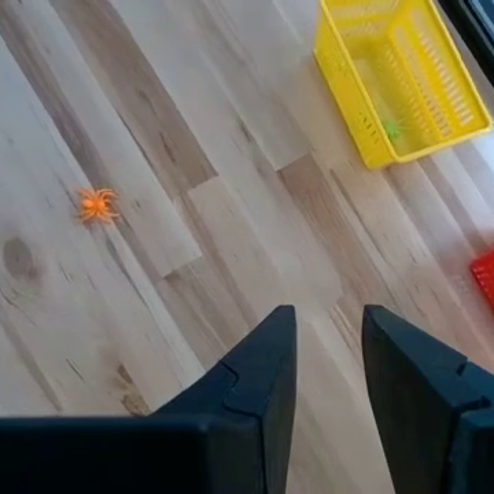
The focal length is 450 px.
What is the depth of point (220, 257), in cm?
34.4
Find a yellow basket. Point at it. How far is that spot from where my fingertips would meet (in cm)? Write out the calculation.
Where the fingertips would meet: at (337, 323), depth ~ 10.9 cm
Yellow basket: at (387, 55), depth ~ 43.9 cm
Forward = object depth - fingertip depth = 43.9 - 10.9 = 33.0 cm
Right of the fingertips ~ 8.2 cm
Down from the fingertips ~ -20.8 cm
Distance = sqrt(forward**2 + right**2 + down**2) = sqrt(33.0**2 + 8.2**2 + (-20.8)**2) = 39.9 cm
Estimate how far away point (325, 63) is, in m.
0.394
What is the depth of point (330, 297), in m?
0.366
